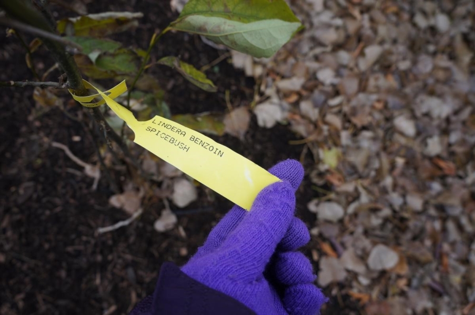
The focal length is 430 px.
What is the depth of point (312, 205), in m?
0.57
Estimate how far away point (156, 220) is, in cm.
51.8
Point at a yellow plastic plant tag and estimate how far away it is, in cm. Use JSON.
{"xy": [191, 153], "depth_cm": 28.9}
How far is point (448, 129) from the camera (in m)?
0.63
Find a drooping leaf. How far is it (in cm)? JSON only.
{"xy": [98, 23], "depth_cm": 34.1}
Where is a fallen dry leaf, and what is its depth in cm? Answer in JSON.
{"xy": [237, 122], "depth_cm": 53.4}
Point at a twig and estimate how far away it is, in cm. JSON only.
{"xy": [144, 64], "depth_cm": 31.0}
